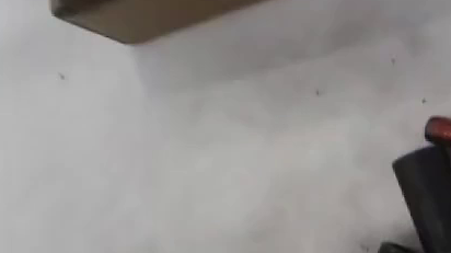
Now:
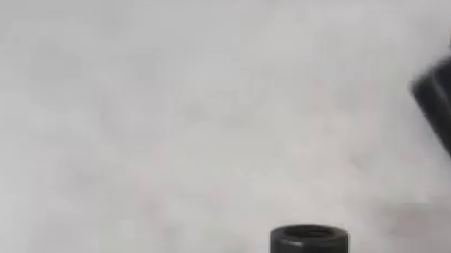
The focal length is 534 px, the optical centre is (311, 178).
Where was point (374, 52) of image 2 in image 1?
[365, 152]
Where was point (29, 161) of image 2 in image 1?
out of view
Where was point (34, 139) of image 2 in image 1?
out of view
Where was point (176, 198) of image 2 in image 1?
out of view
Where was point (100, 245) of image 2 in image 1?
out of view
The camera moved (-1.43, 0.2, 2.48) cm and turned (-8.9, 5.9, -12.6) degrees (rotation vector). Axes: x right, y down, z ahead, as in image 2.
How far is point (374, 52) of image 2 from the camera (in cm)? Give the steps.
Same point in image 1: (365, 152)
Lens distortion: small
Without the rotation = (365, 152) rotated by (8.9, -5.9, 12.6) degrees = (324, 75)
Parallax in x = 324 − 374 = -50 px
Pixels from centre = 324 − 311 = 13 px
Depth = (focal length × move right − pixels from centre × move ahead) / parallax = (534 × (-1.43) − 13 × 2.48) / (-50) = (-763.62 − 32.24) / (-50) = -795.86 / (-50) = 15.9 cm
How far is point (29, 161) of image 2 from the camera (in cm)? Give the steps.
Same point in image 1: out of view, so can't triangulate
Estimated depth ≈ 20.0 cm
